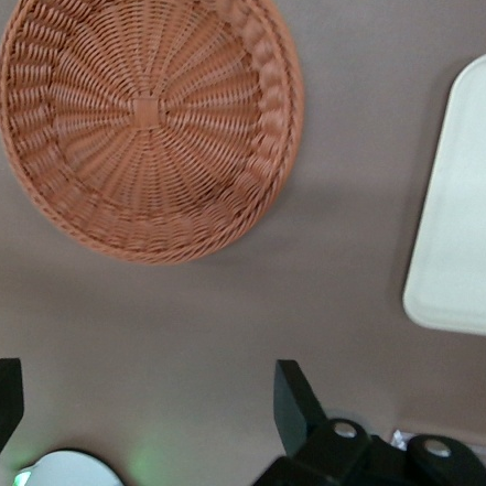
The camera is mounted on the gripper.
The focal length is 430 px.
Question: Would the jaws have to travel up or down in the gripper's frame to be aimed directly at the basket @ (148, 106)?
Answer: up

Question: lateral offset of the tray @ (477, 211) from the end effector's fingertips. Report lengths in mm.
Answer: right 296 mm

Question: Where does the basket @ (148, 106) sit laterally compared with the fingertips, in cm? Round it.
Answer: left 2 cm

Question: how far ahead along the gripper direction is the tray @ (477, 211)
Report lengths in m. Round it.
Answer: 0.25 m

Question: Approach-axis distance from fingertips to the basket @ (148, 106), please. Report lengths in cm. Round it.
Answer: 29 cm

